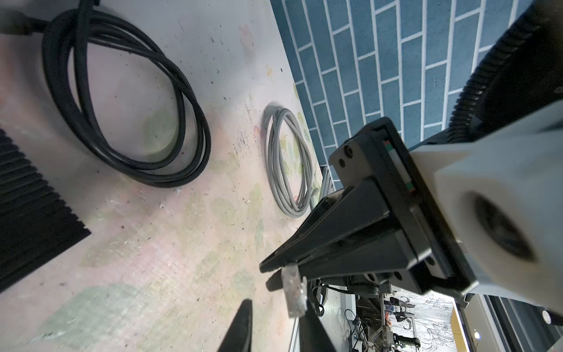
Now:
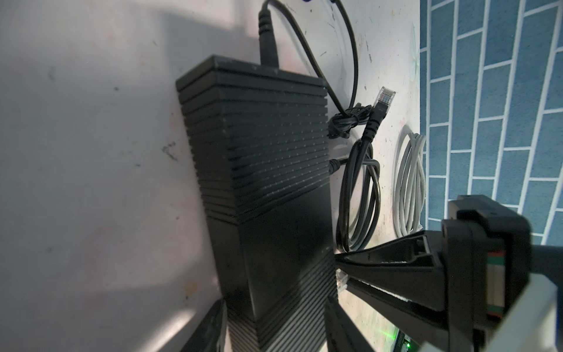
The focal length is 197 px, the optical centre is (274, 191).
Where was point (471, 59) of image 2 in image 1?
out of view
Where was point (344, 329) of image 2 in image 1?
on the gripper
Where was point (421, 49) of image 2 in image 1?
out of view
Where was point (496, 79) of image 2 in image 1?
out of view
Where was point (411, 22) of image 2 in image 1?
out of view
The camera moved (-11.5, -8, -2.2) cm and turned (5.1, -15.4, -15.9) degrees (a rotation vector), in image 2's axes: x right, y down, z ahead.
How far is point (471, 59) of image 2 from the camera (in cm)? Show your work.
Same point in image 1: out of view, so can't triangulate
Depth by eye ≈ 38.8 cm
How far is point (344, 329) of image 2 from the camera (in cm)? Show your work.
Same point in image 1: it moves with the camera, so can't triangulate
Depth by eye ≈ 6.8 cm
